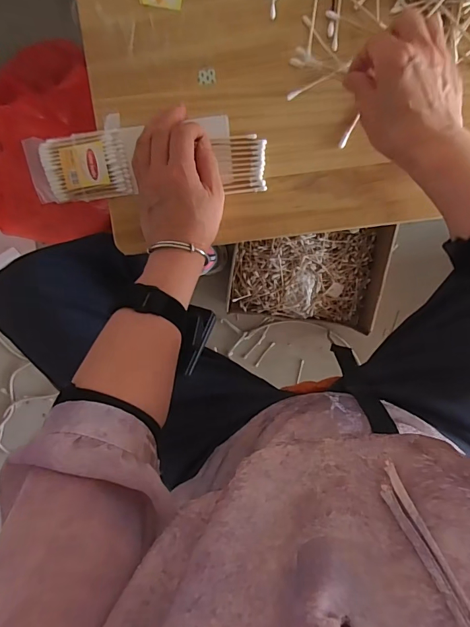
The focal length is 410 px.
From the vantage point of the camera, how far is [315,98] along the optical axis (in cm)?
39.1

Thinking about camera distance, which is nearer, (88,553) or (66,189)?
(88,553)

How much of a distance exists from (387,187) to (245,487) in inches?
13.57

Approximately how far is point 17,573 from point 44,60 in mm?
957

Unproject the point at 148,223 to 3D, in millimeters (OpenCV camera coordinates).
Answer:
(-86, -89, 401)

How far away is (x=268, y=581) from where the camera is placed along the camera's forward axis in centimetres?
19.2

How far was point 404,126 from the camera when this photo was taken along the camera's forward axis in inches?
12.42

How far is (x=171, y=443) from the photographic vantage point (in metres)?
0.456

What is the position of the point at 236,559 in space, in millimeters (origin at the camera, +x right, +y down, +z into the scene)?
(1, 123, 203)

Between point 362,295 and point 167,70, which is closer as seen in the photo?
point 167,70

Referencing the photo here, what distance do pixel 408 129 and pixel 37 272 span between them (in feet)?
1.447

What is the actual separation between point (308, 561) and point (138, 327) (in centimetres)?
21.7

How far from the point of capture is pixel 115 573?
0.735 feet

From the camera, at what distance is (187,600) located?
18.4 cm

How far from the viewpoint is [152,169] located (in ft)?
1.220

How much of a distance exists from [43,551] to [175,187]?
0.285 meters

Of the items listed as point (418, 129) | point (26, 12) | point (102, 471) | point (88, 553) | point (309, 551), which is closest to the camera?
point (309, 551)

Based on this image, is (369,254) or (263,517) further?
(369,254)

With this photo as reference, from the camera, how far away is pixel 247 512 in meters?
0.227

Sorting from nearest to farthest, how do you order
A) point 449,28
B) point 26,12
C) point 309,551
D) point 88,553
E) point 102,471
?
1. point 309,551
2. point 88,553
3. point 102,471
4. point 449,28
5. point 26,12

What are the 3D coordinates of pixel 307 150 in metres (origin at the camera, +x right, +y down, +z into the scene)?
(0.072, -0.162, 0.405)

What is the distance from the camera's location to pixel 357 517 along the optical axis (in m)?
0.211

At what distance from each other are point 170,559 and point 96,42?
1.454 feet
